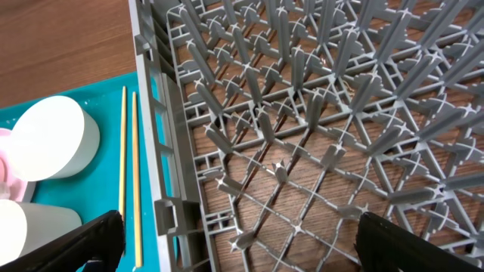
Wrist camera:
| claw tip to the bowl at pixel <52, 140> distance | 34 cm |
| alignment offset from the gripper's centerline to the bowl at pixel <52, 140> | Left: 25 cm / down: 7 cm |
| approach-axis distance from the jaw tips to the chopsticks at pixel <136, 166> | 21 cm |
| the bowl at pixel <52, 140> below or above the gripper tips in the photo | Above |
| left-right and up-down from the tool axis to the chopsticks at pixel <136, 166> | Left: 14 cm / down: 11 cm |
